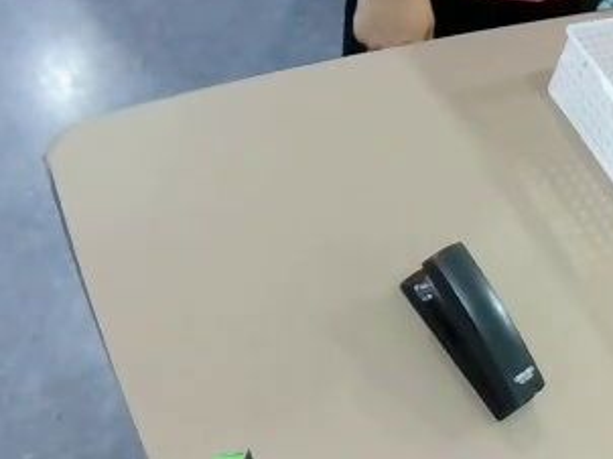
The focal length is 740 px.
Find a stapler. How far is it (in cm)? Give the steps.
Location: (473, 332)
Endpoints: (426, 259), (528, 398)
Size in pixels = sqrt((528 - 426)^2 + (398 - 259)^2) = 172 px
True size ≈ 11.2 cm
Distance from the camera = focal length * true size / size in pixels = 740 * 11.2 / 172 = 48.2 cm
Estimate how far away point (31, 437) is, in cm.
119.3
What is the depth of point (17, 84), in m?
1.583
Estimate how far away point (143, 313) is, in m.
0.461
